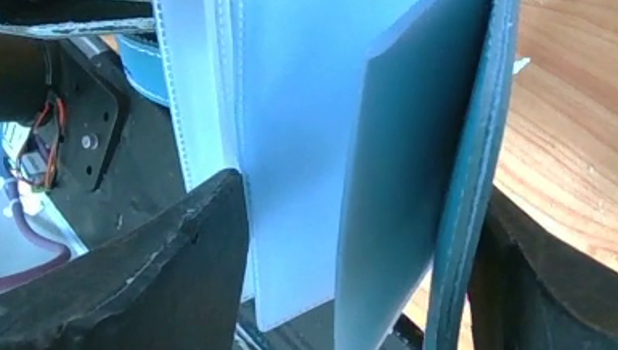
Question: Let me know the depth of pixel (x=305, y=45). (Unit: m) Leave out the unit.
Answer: 0.119

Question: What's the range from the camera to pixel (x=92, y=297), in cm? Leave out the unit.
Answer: 8.9

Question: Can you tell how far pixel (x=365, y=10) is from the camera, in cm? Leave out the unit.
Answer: 11.6

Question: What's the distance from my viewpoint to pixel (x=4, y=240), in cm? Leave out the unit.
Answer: 57.5

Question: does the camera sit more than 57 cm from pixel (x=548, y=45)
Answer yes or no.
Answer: no

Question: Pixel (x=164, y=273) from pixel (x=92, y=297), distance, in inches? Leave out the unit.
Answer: 0.4

